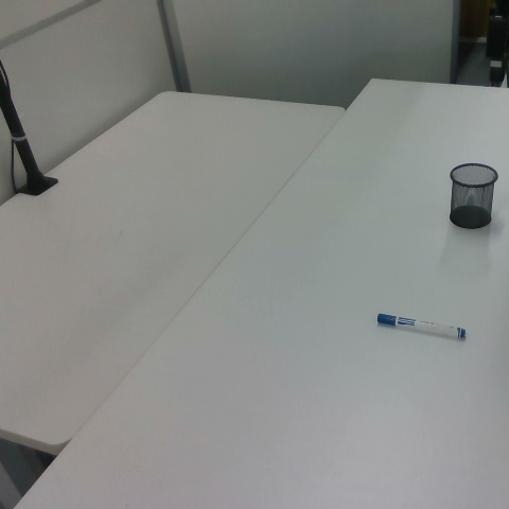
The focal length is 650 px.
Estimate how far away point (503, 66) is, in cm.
98.2
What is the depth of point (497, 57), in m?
0.953
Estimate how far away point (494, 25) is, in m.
0.933
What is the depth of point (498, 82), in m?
1.000
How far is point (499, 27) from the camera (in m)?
0.930
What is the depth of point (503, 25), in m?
0.927
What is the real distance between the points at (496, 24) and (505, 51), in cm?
4.9
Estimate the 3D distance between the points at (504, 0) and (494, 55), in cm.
7.7
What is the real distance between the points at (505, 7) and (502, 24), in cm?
3.4
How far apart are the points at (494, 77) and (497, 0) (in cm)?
11.1
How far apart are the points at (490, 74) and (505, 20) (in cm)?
9.3
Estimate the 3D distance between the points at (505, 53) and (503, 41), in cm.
3.1
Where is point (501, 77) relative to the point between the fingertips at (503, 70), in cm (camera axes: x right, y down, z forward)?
-1.4, 2.3, -4.2
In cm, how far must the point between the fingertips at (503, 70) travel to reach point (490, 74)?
5.1
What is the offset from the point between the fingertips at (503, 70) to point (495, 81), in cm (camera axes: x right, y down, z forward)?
-2.2, 2.8, -4.1
